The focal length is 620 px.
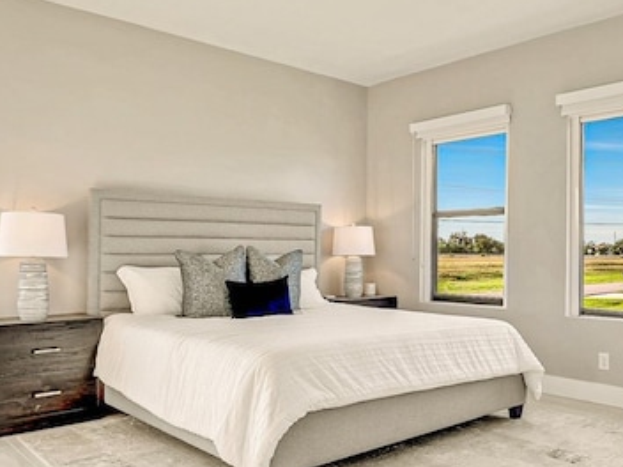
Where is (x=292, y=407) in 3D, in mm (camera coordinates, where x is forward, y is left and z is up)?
(2683, 76, -761)

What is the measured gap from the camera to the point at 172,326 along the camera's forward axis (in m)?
3.70

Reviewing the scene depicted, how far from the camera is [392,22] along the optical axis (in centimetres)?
459

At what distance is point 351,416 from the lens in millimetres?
3001

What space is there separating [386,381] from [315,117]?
3.36m

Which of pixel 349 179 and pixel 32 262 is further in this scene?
pixel 349 179

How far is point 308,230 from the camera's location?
18.3 ft

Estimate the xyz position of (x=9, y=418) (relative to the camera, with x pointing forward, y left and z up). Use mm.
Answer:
(3770, 1762, -1093)

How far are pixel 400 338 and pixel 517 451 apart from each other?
0.91m

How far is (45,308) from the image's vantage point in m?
4.04

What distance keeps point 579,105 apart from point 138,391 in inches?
141

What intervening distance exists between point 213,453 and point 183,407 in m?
0.28

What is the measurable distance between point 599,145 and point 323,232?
2568 mm

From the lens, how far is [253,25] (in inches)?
187

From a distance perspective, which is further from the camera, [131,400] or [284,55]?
[284,55]

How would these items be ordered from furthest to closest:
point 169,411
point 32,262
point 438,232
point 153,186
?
point 438,232 → point 153,186 → point 32,262 → point 169,411

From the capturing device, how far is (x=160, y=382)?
3.33 metres

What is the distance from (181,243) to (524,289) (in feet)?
8.93

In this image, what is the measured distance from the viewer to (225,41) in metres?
5.12

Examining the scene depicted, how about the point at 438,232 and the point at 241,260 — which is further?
the point at 438,232

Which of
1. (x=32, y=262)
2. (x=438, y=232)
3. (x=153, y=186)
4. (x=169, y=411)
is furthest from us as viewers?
(x=438, y=232)

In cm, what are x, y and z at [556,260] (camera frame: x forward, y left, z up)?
(460, -189, -21)

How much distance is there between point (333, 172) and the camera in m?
6.01
